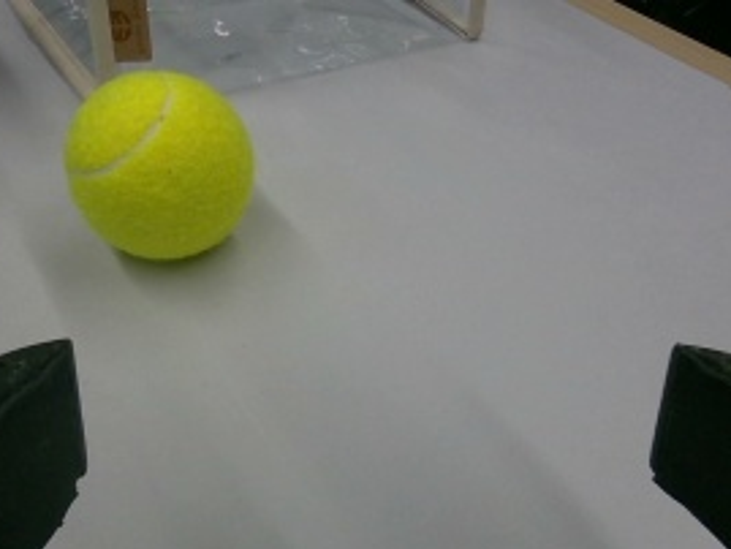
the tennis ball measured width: 6.2 centimeters
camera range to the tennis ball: 18.5 centimeters
